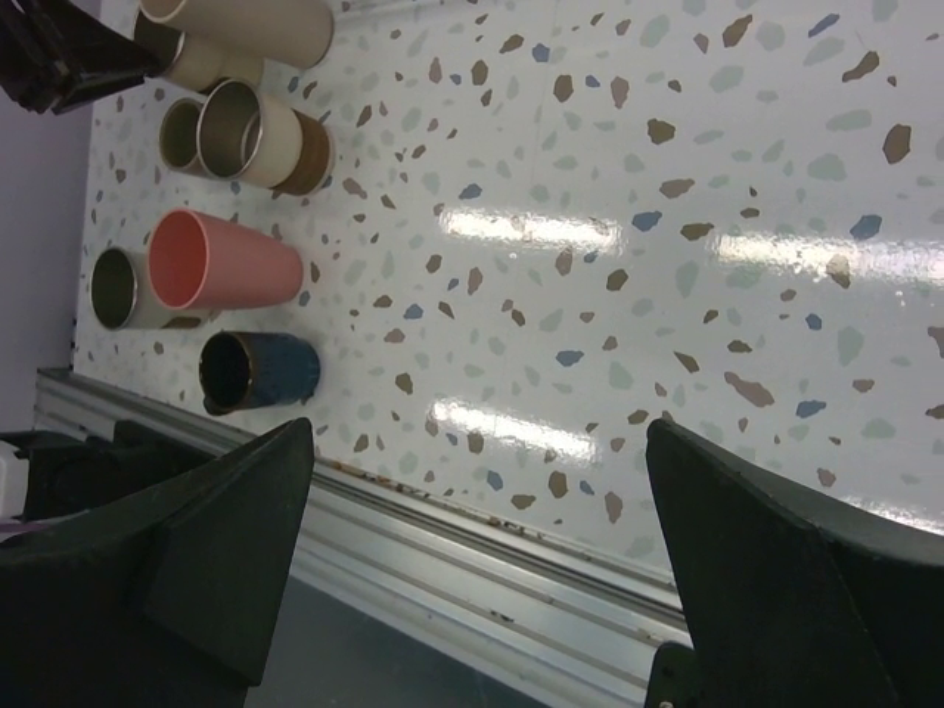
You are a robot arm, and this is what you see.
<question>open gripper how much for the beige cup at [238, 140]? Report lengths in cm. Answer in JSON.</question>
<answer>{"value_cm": 6.7}</answer>
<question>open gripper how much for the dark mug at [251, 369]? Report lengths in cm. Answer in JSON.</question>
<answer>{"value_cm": 5.8}</answer>
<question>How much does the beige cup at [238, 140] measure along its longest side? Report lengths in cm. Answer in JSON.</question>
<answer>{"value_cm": 10.5}</answer>
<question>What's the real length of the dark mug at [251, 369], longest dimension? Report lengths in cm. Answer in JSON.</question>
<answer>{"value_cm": 9.4}</answer>
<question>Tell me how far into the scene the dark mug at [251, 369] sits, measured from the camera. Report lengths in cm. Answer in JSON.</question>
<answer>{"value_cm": 43.7}</answer>
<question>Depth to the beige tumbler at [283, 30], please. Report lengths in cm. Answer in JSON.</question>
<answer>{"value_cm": 45.8}</answer>
